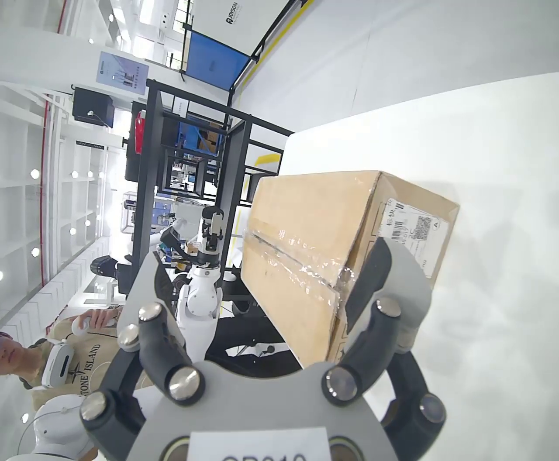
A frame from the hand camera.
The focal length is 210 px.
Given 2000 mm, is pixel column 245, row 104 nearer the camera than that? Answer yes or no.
No.
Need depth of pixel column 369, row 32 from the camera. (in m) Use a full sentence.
The estimated depth of pixel column 369, row 32 from the camera is 1.278 m.
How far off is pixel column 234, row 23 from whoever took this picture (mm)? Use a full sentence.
Measured from the camera, pixel column 234, row 23 is 2558 mm away.
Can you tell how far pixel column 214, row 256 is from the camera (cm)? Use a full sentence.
The depth of pixel column 214, row 256 is 52.8 cm.
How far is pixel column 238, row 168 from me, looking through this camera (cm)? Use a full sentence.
Looking through the camera, pixel column 238, row 168 is about 84.8 cm away.
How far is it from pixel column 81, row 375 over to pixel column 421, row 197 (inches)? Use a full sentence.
The real-world distance between pixel column 81, row 375 and pixel column 421, row 197 is approximately 45.4 in.
